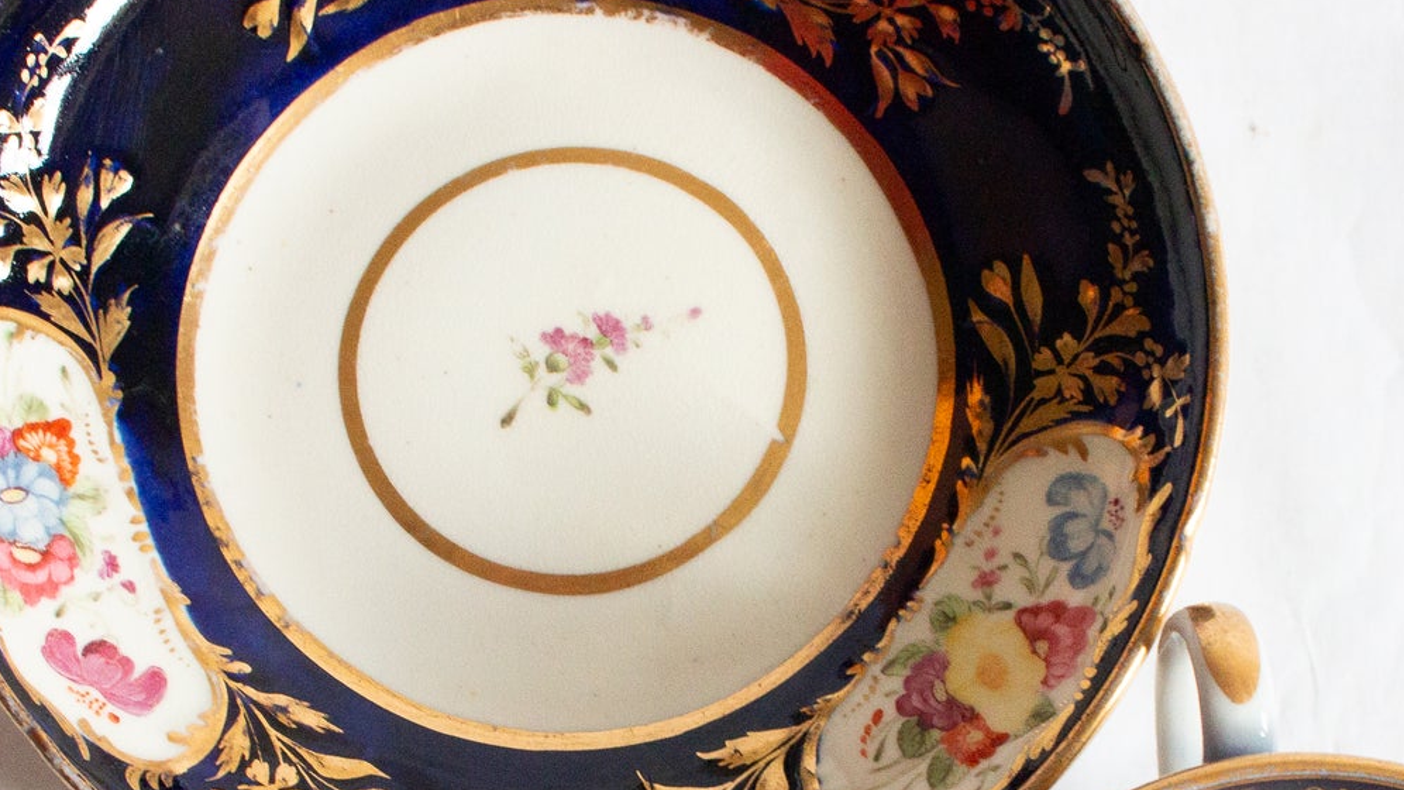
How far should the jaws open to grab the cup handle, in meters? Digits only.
0.010
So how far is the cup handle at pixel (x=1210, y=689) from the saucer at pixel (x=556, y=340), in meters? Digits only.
0.082
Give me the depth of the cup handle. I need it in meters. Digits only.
0.219
